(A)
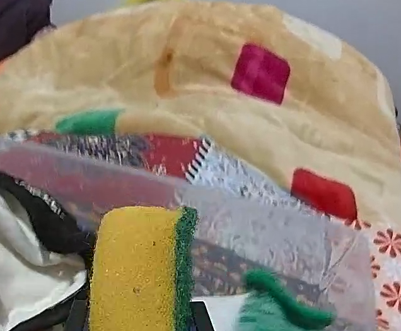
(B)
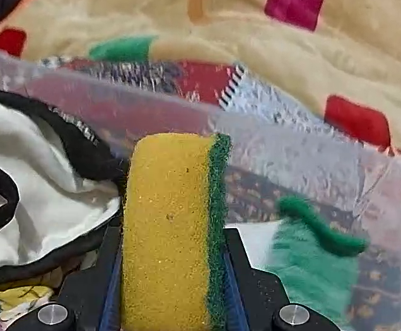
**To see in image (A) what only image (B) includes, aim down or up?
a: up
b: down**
b

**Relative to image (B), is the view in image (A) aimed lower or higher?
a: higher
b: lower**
a

